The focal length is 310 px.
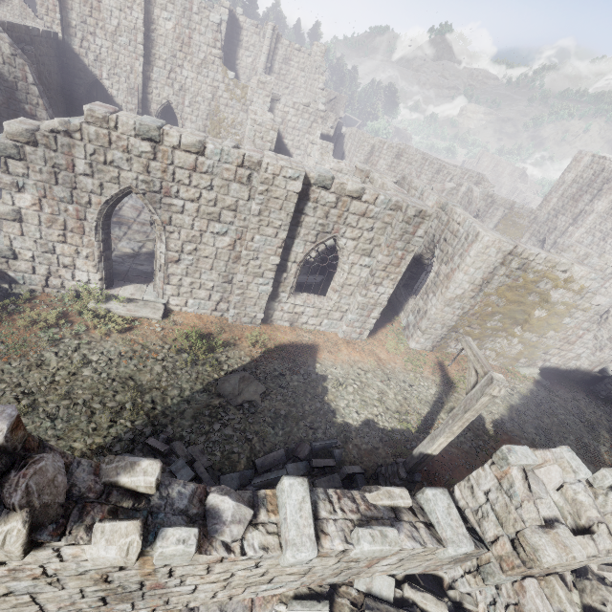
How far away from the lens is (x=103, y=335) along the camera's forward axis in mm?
10055

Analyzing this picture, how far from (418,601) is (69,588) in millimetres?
4930

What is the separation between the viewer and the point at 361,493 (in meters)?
4.38

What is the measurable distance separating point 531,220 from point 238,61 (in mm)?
34335

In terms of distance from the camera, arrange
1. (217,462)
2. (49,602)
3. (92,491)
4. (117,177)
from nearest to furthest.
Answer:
1. (92,491)
2. (49,602)
3. (217,462)
4. (117,177)

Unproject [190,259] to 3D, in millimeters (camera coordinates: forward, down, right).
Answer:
(10953, -1660, -4125)

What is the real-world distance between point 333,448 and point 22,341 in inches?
381

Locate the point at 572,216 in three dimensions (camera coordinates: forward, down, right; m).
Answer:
(29.30, -8.56, 25.50)

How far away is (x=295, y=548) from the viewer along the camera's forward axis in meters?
3.35

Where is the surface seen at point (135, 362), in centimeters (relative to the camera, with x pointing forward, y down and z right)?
(958, 178, -534)

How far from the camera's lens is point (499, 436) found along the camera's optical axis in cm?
1171

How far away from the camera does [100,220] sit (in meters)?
9.70

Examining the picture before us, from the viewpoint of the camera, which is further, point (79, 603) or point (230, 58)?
point (230, 58)

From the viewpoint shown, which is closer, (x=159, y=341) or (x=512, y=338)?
(x=159, y=341)

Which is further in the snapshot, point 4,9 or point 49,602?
point 4,9

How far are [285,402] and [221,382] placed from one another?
7.11 feet

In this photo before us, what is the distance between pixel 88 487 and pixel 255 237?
28.1ft

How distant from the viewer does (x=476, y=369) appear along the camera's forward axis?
6484 mm

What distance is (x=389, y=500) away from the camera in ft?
14.4

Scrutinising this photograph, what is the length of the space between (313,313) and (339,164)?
37.5 ft

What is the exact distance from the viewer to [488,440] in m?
11.3

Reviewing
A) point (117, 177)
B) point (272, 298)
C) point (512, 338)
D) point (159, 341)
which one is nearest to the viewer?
point (117, 177)

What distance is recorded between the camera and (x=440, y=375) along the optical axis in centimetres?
1382
